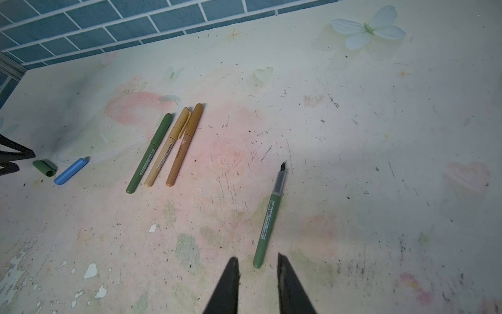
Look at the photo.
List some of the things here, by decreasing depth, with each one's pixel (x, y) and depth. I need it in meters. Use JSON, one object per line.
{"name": "blue pen cap", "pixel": [78, 165], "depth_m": 0.317}
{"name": "green pen cap", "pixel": [157, 140], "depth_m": 0.298}
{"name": "green marker pen", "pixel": [156, 140], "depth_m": 0.297}
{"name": "tan marker pen", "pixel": [177, 130], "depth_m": 0.296}
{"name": "tan marker pen", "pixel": [192, 123], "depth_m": 0.293}
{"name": "green marker pen", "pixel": [271, 212], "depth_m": 0.213}

